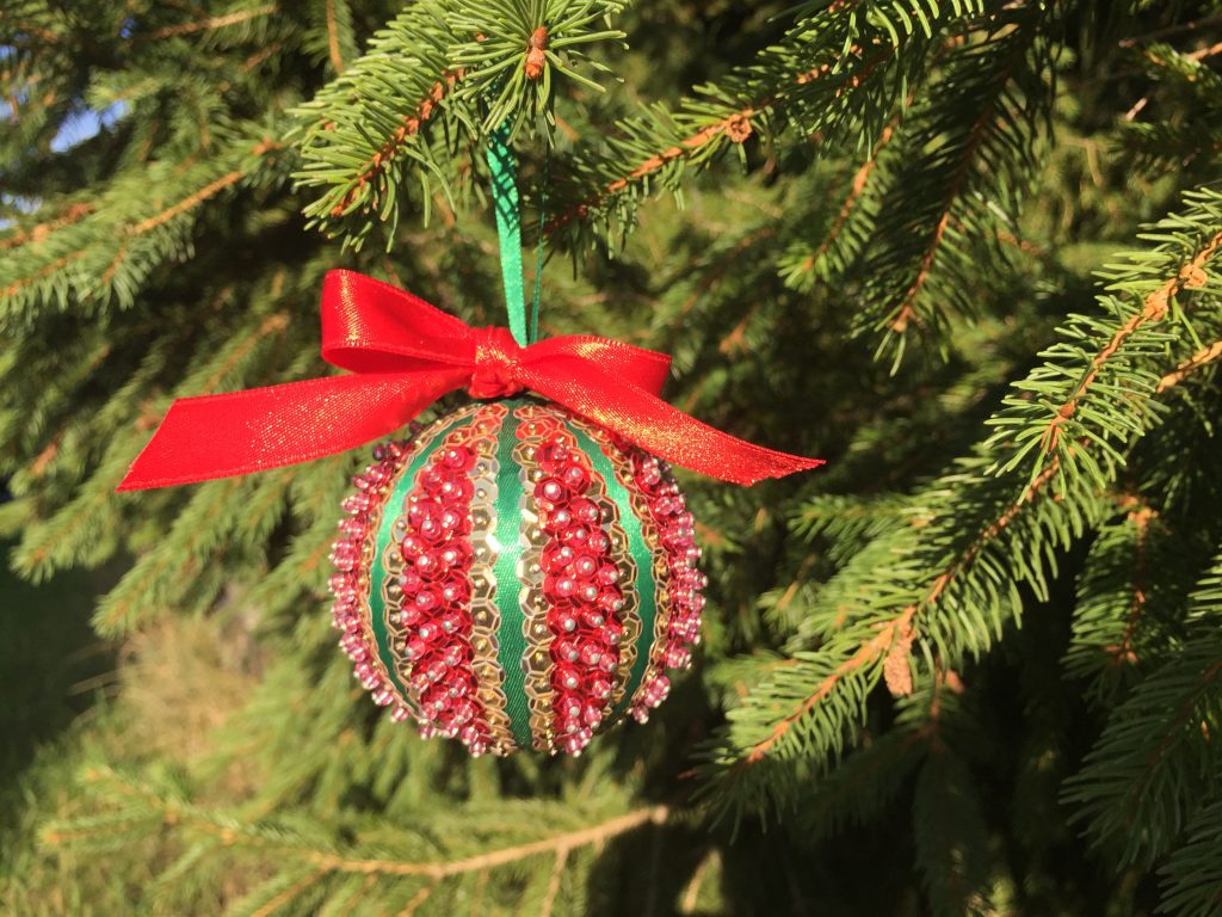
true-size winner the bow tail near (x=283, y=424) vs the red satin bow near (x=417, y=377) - The red satin bow
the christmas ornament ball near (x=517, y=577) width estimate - 8 cm
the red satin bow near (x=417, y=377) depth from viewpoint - 27 cm
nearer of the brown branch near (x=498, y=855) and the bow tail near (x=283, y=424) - The bow tail
